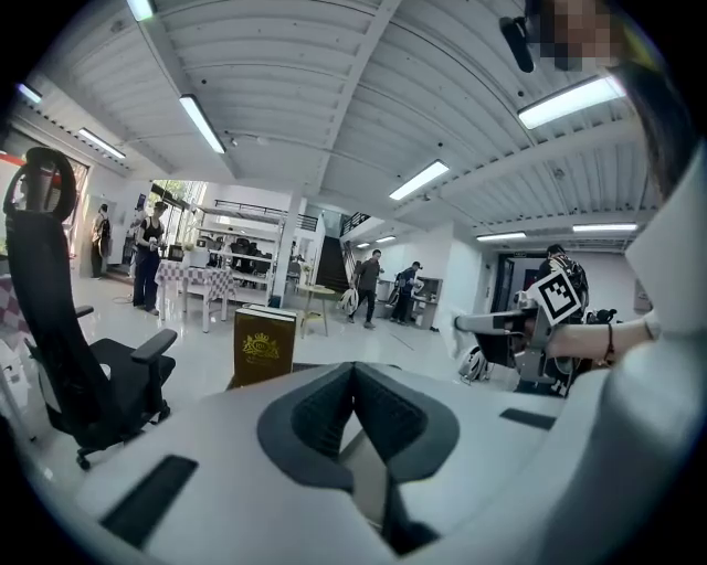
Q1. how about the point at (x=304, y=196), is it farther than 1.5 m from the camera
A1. yes

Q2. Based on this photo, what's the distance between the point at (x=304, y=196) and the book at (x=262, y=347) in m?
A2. ~3.9 m

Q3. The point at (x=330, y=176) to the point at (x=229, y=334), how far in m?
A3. ~3.2 m

